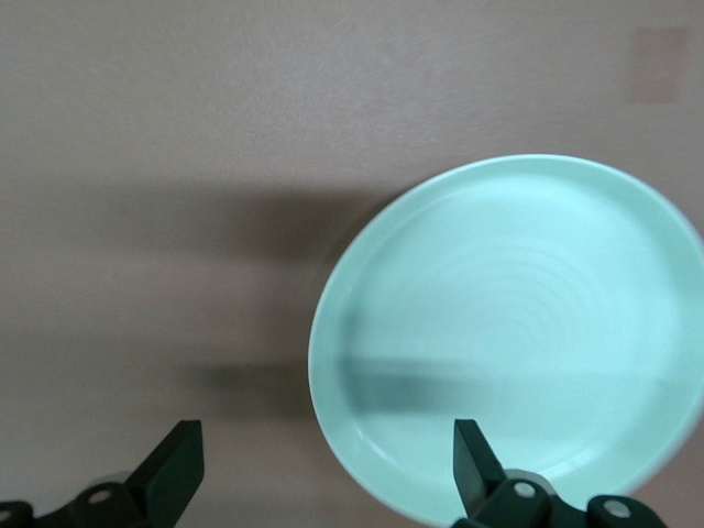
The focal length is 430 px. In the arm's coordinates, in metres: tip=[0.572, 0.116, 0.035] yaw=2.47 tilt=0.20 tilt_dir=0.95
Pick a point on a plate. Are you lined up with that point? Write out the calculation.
Plate: at (521, 297)
Where the gripper would land: (332, 377)
Error right in the image ≈ 0.089 m
Error up in the image ≈ 0.036 m
Image right, in the arm's axes = (cos(yaw), sin(yaw)) = (cos(2.47), sin(2.47)) = (-0.783, 0.622)
Image up, in the arm's axes = (-sin(yaw), cos(yaw)) = (-0.622, -0.783)
Move = error right × image right + error up × image up = 0.089 × (-0.783, 0.622) + 0.036 × (-0.622, -0.783) = (-0.092, 0.027) m
New position = tip + move = (0.572, 0.116) + (-0.092, 0.027) = (0.480, 0.143) m
Distance to move = √((-0.092)² + 0.027²) = 0.096 m
Lined up (within 0.02 m)? 0.096 ≥ 0.02, so no
